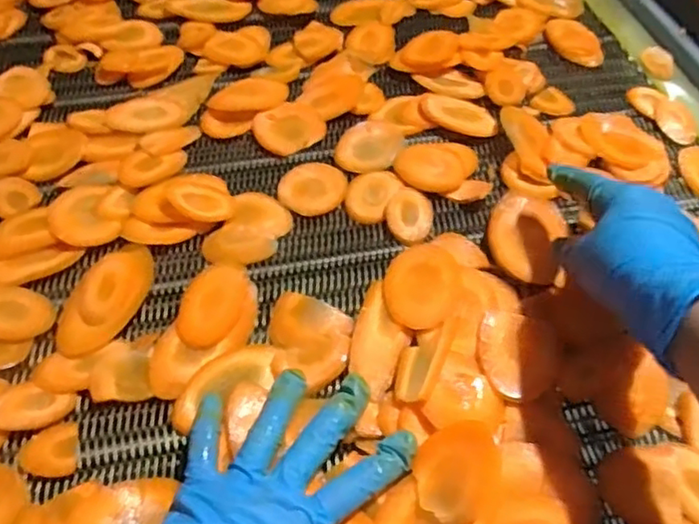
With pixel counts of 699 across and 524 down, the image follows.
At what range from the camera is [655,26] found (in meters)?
0.617

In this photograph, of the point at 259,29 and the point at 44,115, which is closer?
the point at 44,115

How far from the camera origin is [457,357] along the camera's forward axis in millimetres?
399

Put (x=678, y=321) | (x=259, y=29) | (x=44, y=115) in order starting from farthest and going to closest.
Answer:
(x=259, y=29) → (x=44, y=115) → (x=678, y=321)

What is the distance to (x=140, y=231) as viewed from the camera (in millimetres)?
476

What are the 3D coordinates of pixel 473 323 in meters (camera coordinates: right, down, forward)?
(0.082, 0.041, 0.418)

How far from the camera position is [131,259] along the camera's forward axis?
1.485 ft

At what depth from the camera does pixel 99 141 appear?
526mm

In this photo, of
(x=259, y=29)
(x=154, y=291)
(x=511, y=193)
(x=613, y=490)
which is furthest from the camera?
(x=259, y=29)

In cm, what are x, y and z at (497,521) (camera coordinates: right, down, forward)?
(8.1, 14.3, 34.5)

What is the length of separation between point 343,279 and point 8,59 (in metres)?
0.410

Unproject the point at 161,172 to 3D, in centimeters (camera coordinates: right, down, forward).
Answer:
(-15.2, -7.2, 51.5)

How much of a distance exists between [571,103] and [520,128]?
0.294 feet

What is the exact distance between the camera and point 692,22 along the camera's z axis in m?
0.598

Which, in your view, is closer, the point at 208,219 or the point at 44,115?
the point at 208,219

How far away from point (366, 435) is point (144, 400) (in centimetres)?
14.1

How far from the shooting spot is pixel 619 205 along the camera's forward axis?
0.357 metres

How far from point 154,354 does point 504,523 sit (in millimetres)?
237

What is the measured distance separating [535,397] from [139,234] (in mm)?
301

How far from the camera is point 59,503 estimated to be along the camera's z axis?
0.356m

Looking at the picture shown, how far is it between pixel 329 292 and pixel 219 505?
0.554 ft

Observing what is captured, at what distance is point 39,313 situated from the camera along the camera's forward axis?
1.445 feet

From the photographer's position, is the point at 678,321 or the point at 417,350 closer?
the point at 678,321
